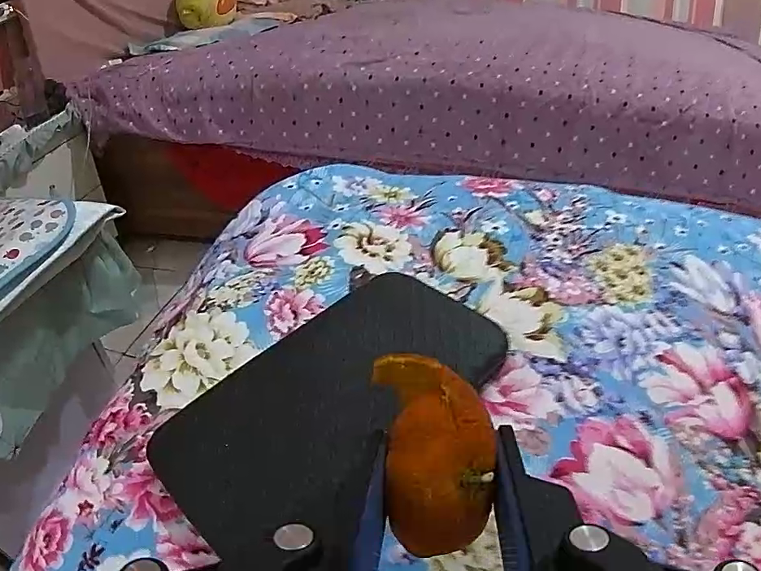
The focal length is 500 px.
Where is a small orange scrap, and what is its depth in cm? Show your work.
Location: (441, 458)
Endpoints: (386, 458), (495, 447)
Span in pixels = √((495 - 386)² + (458 - 447)²) = 110 px
Physical span ≈ 2.3 cm
Depth = focal length × physical span / span in pixels = 500 × 2.3 / 110 = 10.5 cm
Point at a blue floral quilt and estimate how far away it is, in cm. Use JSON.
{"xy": [712, 377], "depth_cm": 21.7}
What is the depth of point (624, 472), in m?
0.184
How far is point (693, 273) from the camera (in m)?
0.271
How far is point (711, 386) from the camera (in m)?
0.213
